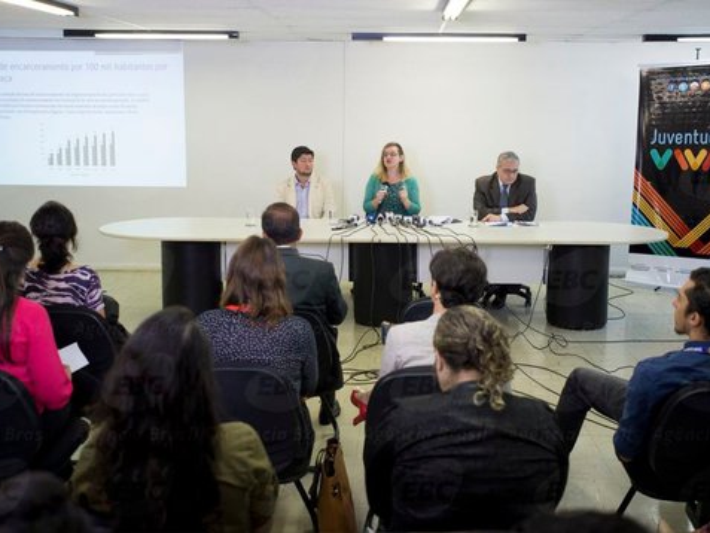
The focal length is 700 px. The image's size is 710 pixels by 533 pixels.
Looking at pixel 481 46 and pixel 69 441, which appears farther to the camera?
pixel 481 46

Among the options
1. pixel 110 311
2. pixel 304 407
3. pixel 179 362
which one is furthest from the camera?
pixel 110 311

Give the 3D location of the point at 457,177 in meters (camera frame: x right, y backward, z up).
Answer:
(1.04, -7.03, 0.89)

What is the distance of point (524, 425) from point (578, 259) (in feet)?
11.9

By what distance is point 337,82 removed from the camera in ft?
22.7

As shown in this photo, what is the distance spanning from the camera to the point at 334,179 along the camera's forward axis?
23.2 feet

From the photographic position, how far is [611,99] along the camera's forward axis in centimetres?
682

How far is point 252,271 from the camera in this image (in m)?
2.37

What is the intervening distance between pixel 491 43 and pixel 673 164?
2.07 metres

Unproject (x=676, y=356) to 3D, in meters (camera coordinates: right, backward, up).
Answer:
(0.98, -2.10, -0.27)

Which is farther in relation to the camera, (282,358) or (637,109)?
(637,109)

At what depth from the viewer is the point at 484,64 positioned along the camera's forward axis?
684 cm

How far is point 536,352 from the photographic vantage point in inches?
180

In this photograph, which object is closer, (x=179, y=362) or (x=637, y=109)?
(x=179, y=362)

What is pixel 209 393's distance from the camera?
1.49m

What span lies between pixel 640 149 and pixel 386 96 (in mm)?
2465

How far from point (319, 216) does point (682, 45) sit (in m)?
3.95

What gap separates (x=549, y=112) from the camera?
6878mm

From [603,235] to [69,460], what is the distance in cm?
388

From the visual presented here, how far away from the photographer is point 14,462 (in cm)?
209

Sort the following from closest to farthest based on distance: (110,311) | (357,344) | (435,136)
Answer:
(110,311) < (357,344) < (435,136)

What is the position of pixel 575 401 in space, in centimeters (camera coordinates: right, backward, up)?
(84, -265, -51)

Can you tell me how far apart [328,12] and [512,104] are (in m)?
2.36
